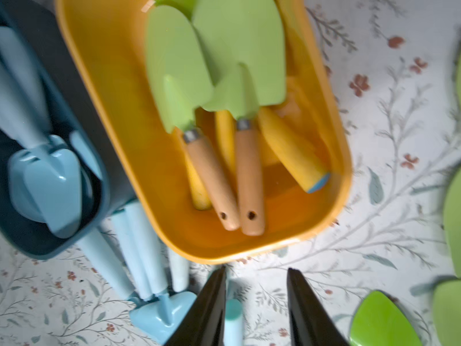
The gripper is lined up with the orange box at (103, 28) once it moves 14cm to the left and 12cm up.
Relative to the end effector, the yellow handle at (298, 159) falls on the right.
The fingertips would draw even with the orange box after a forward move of 14cm.
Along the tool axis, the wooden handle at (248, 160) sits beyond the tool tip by 8cm.
